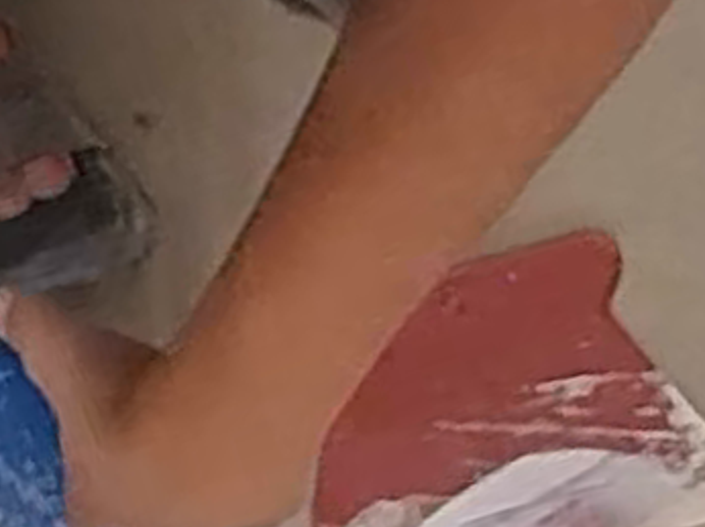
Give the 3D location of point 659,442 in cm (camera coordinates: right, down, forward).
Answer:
(11.9, 7.0, 60.0)

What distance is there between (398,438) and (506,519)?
0.175 feet

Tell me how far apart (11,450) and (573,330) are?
0.22m

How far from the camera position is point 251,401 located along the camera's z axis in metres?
0.39

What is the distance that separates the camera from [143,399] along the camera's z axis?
1.283 feet

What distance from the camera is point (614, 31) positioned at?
1.034 feet

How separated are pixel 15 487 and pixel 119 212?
113 mm

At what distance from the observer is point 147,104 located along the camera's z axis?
605 millimetres

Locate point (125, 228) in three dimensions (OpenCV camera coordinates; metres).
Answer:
(-0.086, -0.013, 0.566)

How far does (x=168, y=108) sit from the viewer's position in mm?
603

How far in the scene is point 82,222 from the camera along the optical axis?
0.57m

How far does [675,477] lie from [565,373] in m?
0.06

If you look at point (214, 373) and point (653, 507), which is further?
point (653, 507)

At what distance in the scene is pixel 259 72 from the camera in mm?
587

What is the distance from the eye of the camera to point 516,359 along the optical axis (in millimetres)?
586

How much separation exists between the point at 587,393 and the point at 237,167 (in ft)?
0.54

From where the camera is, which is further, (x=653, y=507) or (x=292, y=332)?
(x=653, y=507)

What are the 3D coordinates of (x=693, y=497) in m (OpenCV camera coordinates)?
(0.131, 0.090, 0.597)

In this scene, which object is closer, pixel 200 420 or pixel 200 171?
pixel 200 420

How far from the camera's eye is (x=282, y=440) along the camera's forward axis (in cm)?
41.1

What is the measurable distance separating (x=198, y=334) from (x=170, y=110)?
0.791 ft
